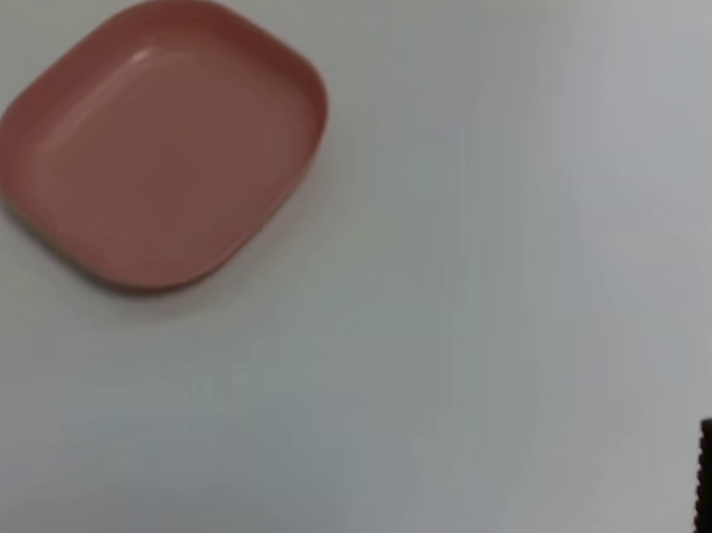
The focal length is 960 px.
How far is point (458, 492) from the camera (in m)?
0.35
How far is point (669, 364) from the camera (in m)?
0.37
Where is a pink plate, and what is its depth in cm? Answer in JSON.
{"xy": [158, 141], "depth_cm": 45.2}
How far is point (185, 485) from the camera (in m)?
0.36
